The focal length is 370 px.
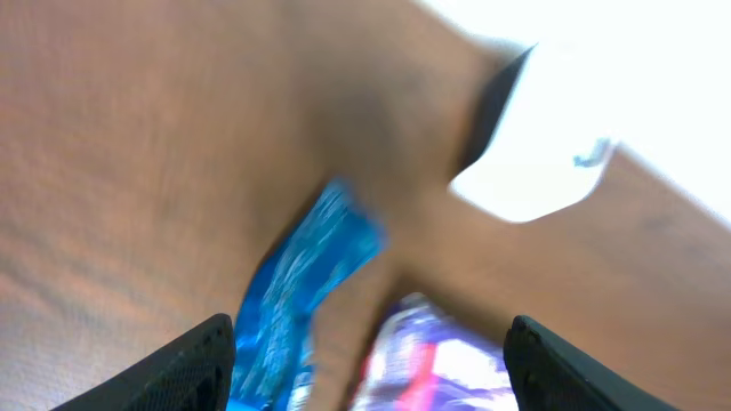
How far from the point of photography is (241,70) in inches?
10.93

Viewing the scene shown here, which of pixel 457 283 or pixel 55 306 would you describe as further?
pixel 457 283

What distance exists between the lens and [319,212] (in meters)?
0.279

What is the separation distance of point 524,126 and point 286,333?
0.773ft

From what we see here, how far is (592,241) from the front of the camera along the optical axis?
411mm

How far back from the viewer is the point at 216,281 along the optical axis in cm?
23.7

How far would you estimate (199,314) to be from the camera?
0.229 meters

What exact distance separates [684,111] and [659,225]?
16.3 centimetres

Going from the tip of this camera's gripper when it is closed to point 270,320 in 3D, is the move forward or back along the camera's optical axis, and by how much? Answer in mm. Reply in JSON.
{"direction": "forward", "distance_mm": 151}

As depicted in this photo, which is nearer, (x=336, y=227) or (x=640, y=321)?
(x=336, y=227)

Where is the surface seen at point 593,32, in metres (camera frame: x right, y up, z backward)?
(0.205, 0.158, -0.334)

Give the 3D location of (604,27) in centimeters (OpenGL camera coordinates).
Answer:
(21.1, 15.9, -32.7)

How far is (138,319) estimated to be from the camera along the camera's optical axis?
0.214 m

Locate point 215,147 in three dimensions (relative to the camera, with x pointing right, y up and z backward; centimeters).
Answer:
(-10.6, 4.0, -25.7)

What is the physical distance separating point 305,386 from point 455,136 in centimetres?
25.1

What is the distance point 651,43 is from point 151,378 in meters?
0.431

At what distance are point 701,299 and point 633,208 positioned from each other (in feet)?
0.525

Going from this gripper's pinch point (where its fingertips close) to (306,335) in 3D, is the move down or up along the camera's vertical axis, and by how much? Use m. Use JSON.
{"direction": "down", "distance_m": 0.055}

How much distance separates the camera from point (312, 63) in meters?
0.306

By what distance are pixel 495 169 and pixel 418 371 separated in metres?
0.165

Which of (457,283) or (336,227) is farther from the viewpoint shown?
(457,283)

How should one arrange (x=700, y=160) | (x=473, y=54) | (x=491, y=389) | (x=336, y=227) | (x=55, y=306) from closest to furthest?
(x=55, y=306) → (x=336, y=227) → (x=491, y=389) → (x=473, y=54) → (x=700, y=160)

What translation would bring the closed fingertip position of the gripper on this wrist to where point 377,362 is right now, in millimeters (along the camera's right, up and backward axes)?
(8, -81, -176)

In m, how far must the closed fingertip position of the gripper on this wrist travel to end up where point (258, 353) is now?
0.171

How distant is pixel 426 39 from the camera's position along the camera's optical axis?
37.0cm

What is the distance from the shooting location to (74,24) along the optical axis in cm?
23.5

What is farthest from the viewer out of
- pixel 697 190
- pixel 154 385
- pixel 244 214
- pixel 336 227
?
pixel 697 190
